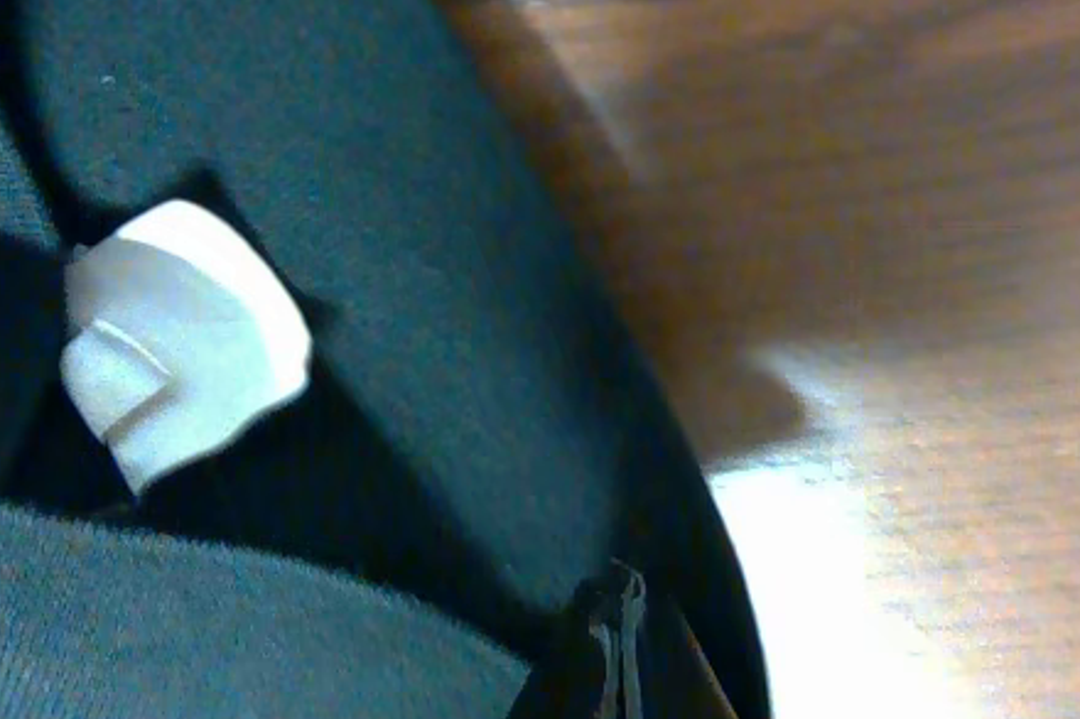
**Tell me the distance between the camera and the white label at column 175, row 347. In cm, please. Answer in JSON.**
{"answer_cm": 9.7}

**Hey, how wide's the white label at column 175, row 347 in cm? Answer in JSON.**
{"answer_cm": 2.8}

